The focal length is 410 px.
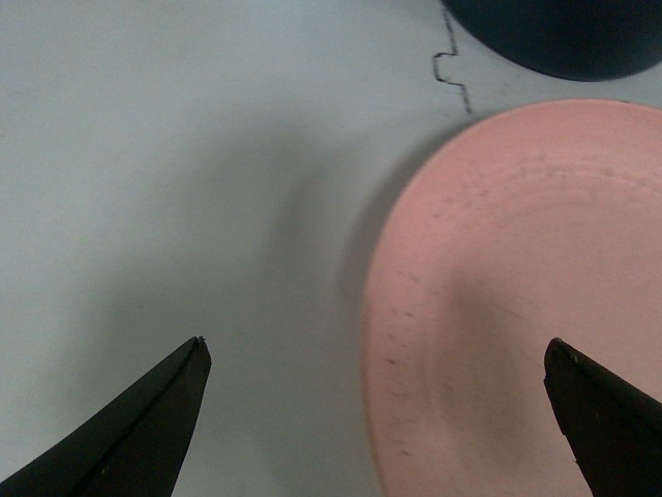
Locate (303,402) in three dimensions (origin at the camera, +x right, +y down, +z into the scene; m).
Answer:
(-0.010, 0.054, 0.151)

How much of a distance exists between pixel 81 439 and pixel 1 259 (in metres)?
0.129

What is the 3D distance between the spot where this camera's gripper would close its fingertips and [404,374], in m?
0.053

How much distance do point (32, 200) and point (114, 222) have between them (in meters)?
0.035

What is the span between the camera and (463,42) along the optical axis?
0.222 m

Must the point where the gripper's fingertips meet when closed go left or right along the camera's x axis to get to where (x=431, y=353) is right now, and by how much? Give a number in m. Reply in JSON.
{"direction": "right", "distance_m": 0.029}

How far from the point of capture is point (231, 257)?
167mm

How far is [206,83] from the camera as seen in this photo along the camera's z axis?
0.639ft

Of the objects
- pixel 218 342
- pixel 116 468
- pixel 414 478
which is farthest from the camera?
pixel 218 342

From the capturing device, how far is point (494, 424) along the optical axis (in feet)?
0.492

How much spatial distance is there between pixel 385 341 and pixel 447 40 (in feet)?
0.557

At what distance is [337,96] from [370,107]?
0.017 meters

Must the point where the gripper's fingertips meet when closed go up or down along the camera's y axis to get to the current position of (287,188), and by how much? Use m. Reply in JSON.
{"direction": "up", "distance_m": 0.050}

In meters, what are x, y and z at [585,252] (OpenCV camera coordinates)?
(0.114, -0.001, 0.183)

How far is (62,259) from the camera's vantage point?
0.526ft

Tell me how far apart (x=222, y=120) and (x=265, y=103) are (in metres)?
0.022

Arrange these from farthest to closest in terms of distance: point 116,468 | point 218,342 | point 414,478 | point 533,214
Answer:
point 533,214, point 218,342, point 414,478, point 116,468

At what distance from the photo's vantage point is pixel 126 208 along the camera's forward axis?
0.170 m

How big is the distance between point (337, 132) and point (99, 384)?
0.142 m

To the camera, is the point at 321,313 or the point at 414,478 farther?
the point at 321,313

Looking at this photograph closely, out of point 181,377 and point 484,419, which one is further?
point 484,419

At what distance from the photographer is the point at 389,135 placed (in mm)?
195

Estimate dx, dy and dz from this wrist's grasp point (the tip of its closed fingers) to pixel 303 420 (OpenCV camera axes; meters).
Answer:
(-0.019, 0.039, 0.047)

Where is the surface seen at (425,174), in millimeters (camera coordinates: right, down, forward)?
(35, -30, 153)

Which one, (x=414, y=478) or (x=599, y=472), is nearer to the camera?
(x=599, y=472)

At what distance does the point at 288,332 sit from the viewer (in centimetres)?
15.9

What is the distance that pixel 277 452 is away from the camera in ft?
0.474
